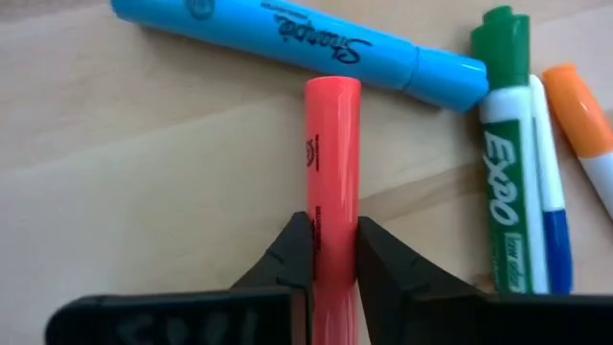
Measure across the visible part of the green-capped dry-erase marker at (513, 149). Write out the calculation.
Actual span: about 1.7 cm
Opposite edges: (484, 152), (535, 148)
Span in the image = sqrt((535 - 484)^2 + (152 - 148)^2) = 51 px
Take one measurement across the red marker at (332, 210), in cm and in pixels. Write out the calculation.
Actual span: about 1.5 cm
Opposite edges: (308, 210), (357, 210)
Span in the image = 357 - 308 = 49 px
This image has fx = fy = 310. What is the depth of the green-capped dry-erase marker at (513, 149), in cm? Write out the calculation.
Distance from the camera = focal length * actual span / span in the image = 310 * 1.7 / 51 = 10.3 cm
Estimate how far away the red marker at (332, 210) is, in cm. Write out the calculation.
Distance from the camera = focal length * actual span / span in the image = 310 * 1.5 / 49 = 9.5 cm
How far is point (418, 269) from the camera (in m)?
0.068
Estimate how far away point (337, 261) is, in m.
0.095
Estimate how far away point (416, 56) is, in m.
0.096
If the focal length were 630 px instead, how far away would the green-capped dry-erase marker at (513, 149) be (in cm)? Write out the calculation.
Distance from the camera = focal length * actual span / span in the image = 630 * 1.7 / 51 = 21.0 cm
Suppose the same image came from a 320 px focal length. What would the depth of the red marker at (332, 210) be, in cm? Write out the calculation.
Distance from the camera = focal length * actual span / span in the image = 320 * 1.5 / 49 = 9.8 cm
